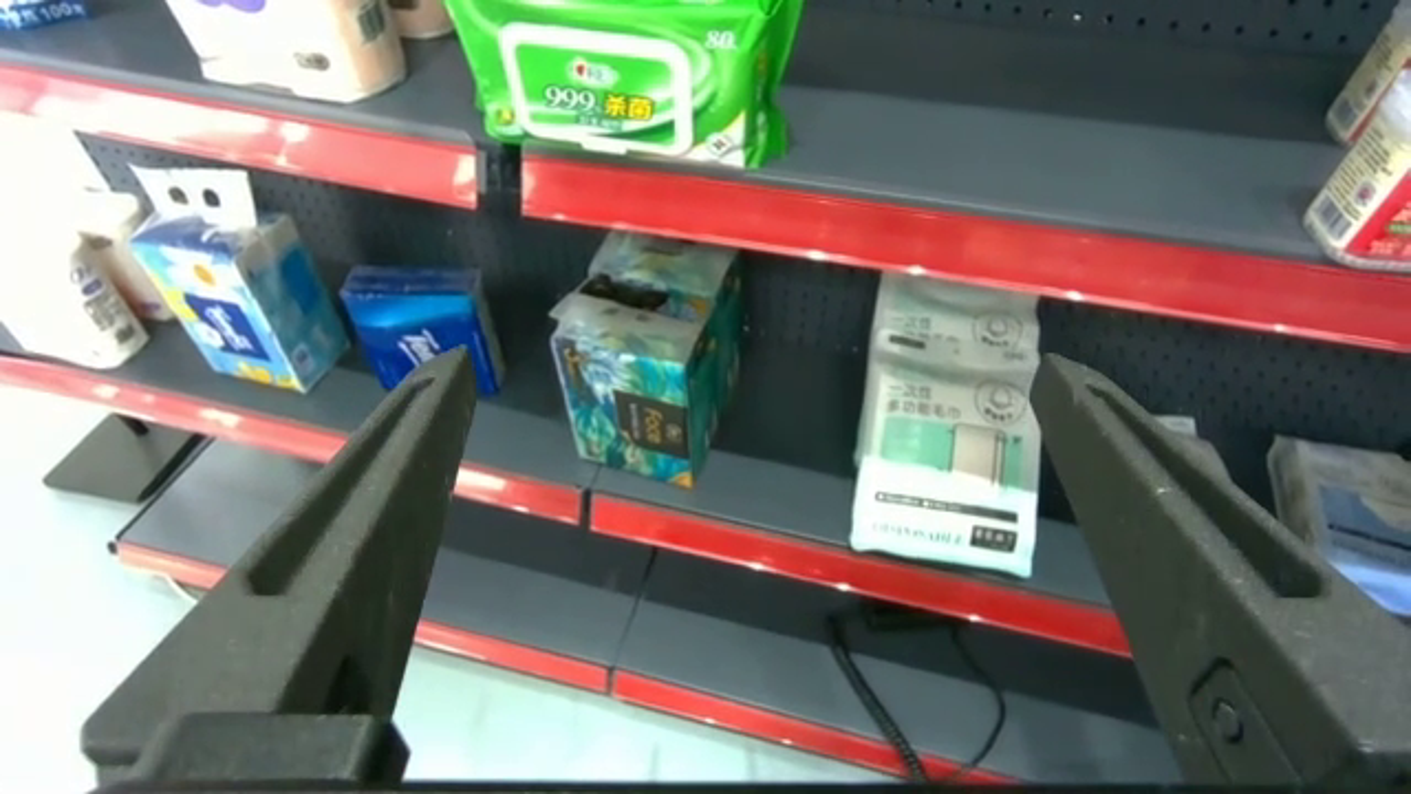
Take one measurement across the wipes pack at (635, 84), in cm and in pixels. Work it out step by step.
Real span ≈ 19.0 cm
Edge pixels: (475, 84), (781, 84)
Span in pixels = 781 − 475 = 306 px
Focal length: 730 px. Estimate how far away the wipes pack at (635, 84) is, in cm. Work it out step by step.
Distance = focal length × real span / span in pixels = 730 × 19.0 / 306 = 45.3 cm
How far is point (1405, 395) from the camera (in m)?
0.775
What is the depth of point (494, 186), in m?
0.493
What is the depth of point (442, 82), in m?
0.530
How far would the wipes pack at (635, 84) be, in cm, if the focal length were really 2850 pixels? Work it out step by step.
Distance = focal length × real span / span in pixels = 2850 × 19.0 / 306 = 177.0 cm
